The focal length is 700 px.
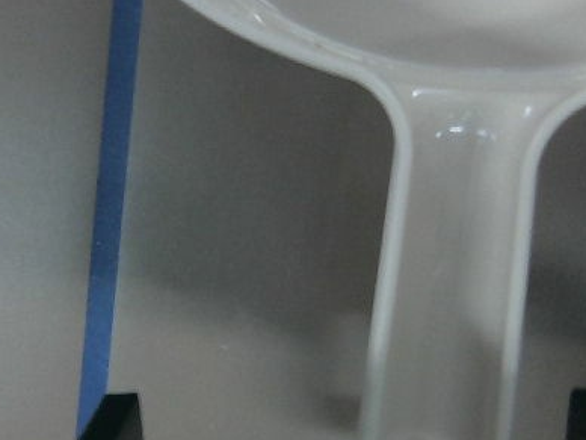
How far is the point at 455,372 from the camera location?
0.169 metres

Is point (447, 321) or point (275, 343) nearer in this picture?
point (447, 321)

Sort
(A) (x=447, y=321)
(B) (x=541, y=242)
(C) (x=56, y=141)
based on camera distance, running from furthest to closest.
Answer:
1. (C) (x=56, y=141)
2. (B) (x=541, y=242)
3. (A) (x=447, y=321)

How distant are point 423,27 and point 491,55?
0.021 meters

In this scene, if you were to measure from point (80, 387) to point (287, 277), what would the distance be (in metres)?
0.081

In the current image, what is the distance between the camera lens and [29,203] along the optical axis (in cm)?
24.0

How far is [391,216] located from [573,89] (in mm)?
62

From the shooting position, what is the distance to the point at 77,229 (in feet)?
0.777

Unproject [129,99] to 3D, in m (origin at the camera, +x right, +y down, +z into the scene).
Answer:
(-0.054, -0.040, 0.235)

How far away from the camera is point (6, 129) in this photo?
0.242 metres

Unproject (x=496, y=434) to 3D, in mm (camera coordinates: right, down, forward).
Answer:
(49, 52, 167)

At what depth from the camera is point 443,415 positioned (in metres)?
0.168

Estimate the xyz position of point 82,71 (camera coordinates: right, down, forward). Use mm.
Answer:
(-71, -49, 238)

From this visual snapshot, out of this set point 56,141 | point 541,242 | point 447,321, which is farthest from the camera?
point 56,141

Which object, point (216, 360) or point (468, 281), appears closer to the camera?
point (468, 281)

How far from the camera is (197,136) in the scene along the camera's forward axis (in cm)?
23.1

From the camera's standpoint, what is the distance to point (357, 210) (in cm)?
22.2

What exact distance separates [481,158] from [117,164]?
0.397ft

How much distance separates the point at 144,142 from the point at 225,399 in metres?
0.089

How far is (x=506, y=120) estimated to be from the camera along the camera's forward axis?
180mm

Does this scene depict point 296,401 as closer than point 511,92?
No

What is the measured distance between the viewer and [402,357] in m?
0.167
